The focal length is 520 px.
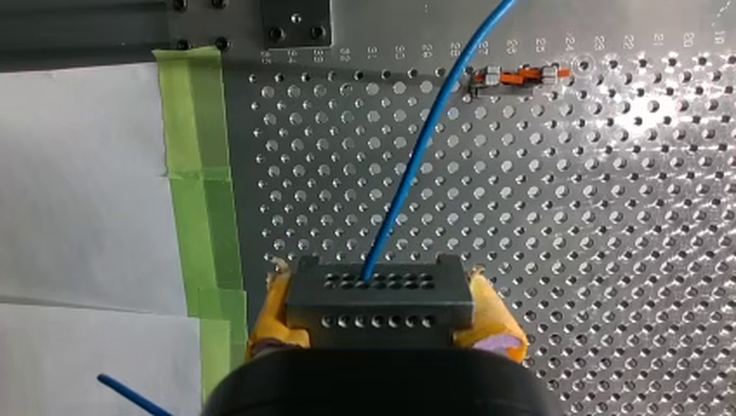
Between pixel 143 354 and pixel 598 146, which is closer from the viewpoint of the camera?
pixel 598 146

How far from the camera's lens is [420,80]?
0.384 metres

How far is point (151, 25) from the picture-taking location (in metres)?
0.397

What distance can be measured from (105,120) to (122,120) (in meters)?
0.014

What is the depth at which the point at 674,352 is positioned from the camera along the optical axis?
1.372 feet

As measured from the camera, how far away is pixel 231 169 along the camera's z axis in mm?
413

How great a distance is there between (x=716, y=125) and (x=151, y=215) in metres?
0.433

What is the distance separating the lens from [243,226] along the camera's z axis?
423 mm

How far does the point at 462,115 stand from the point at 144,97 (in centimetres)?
24.4

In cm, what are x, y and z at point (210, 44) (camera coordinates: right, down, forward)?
(-11.9, -13.4, 39.2)

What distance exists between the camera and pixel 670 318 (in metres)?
0.409

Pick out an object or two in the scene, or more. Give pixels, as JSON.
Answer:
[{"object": "dark connector block", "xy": [379, 300]}, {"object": "blue cable", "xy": [417, 163]}]

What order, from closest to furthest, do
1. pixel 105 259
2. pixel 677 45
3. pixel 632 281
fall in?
pixel 677 45, pixel 632 281, pixel 105 259

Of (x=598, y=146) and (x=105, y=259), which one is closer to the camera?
(x=598, y=146)

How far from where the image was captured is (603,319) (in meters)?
0.414

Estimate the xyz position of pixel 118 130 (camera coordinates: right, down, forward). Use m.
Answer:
(-0.199, -0.073, 0.415)

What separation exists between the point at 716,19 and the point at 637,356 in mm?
254

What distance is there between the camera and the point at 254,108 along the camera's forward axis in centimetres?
40.1
